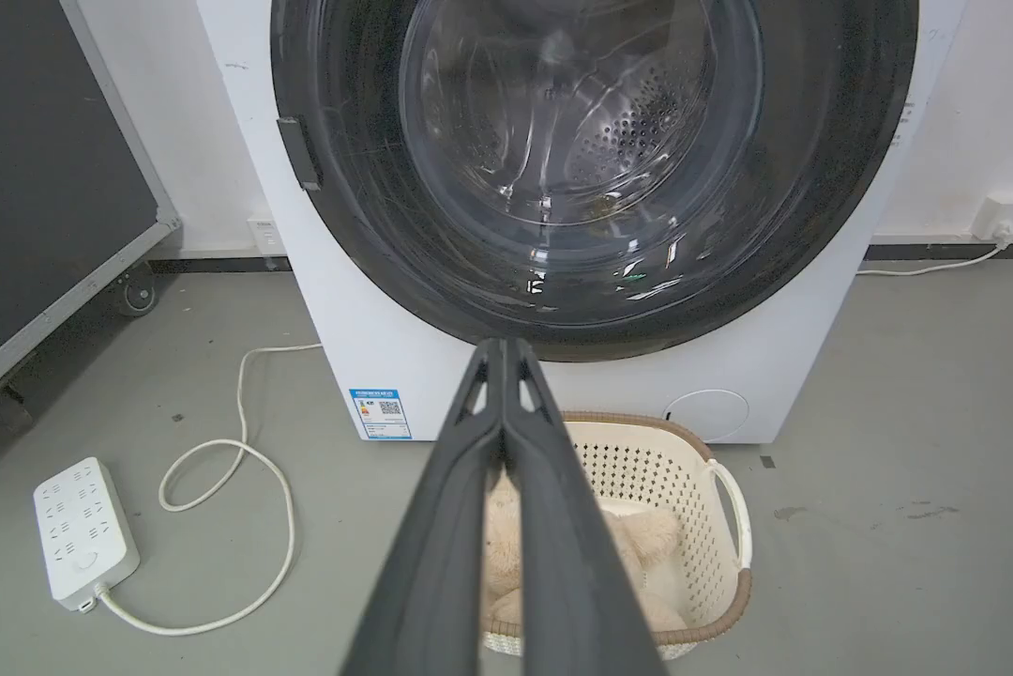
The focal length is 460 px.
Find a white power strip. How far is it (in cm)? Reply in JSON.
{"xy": [92, 557], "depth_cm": 58.4}
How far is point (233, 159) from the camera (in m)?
1.023
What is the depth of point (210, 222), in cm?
112.5
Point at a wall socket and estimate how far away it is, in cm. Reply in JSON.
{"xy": [1009, 207], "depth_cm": 91.8}
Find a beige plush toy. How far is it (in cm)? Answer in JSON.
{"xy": [642, 531], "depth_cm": 51.8}
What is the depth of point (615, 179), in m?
0.461
